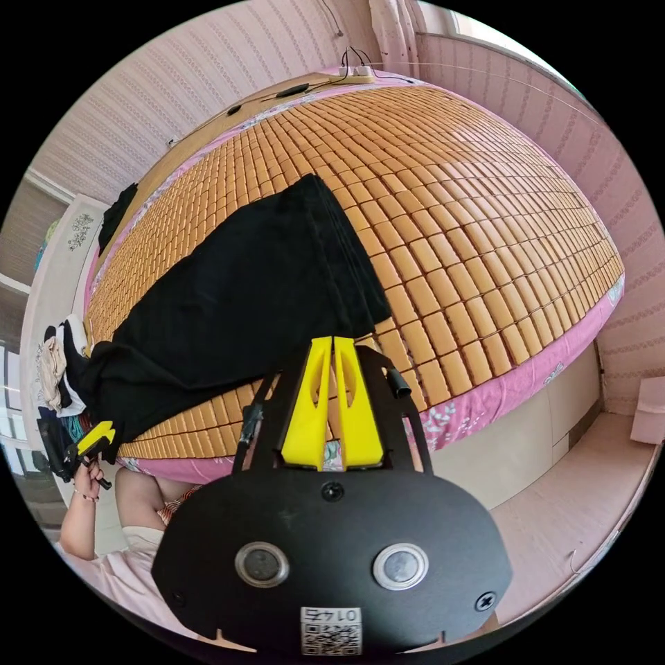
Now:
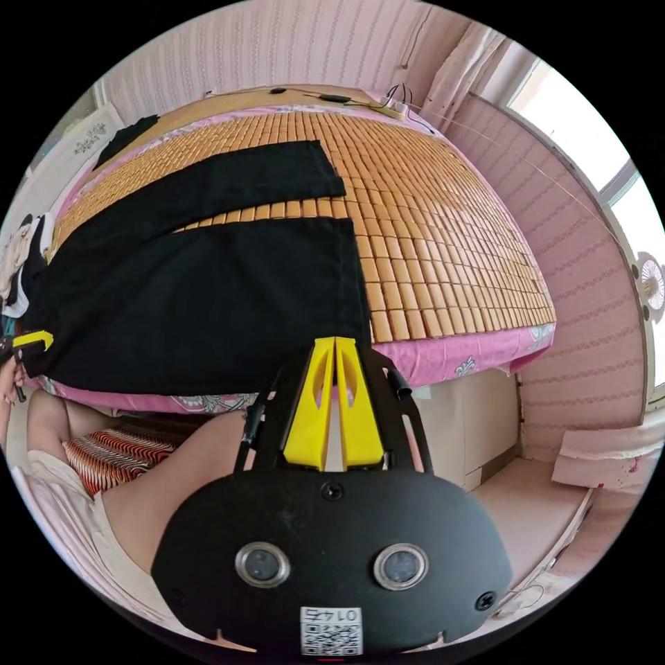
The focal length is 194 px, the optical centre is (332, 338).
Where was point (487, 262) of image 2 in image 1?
[550, 222]
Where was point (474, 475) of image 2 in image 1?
[561, 444]
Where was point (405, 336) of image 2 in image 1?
[487, 375]
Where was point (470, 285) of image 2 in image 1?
[544, 266]
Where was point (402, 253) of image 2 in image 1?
[457, 253]
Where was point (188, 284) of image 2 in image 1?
[222, 376]
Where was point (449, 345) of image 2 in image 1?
[536, 363]
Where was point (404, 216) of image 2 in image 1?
[439, 196]
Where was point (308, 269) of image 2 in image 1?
[347, 324]
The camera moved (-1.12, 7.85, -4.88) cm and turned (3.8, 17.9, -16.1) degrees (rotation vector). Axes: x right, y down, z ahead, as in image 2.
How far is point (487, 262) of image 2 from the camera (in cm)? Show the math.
Same point in image 1: (550, 222)
Lens distortion: too large to triangulate
Estimated depth ≈ 28.7 cm
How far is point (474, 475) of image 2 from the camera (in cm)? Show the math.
Same point in image 1: (561, 444)
Lens distortion: too large to triangulate
Estimated depth ≈ 68.7 cm
